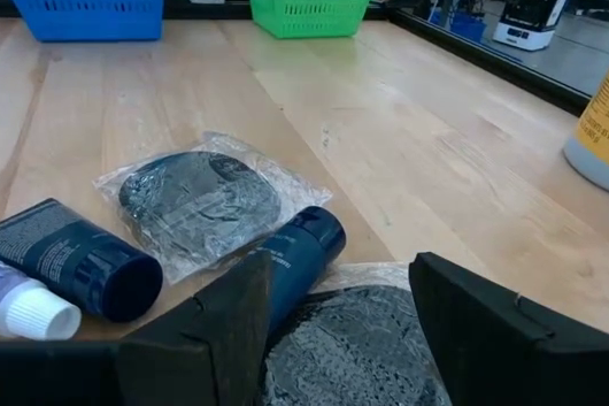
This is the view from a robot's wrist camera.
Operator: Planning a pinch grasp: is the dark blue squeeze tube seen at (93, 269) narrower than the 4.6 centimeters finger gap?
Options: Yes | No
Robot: Yes
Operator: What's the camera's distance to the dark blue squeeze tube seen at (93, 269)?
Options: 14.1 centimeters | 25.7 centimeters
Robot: 14.1 centimeters
